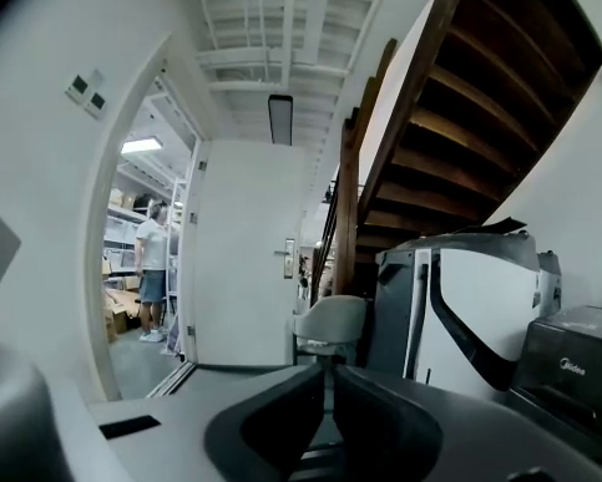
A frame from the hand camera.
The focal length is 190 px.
Query: the depth at the point at (x=170, y=364) (m)?
Result: 1.32 m
Query: Which is nearest the camera out of the point at (x=171, y=320) and the point at (x=315, y=152)?
Result: the point at (x=171, y=320)
Query: which one is more distant the point at (x=387, y=143) or the point at (x=364, y=204)
Result: the point at (x=364, y=204)
Query: What's the z-distance of the point at (x=206, y=188) from the camera (m)?
Result: 1.56 m
Query: Depth reading at the point at (x=379, y=239) (m)?
Result: 1.73 m
Query: What's the spatial distance between the point at (x=387, y=143) and the point at (x=170, y=364) (m)?
Result: 2.41 m
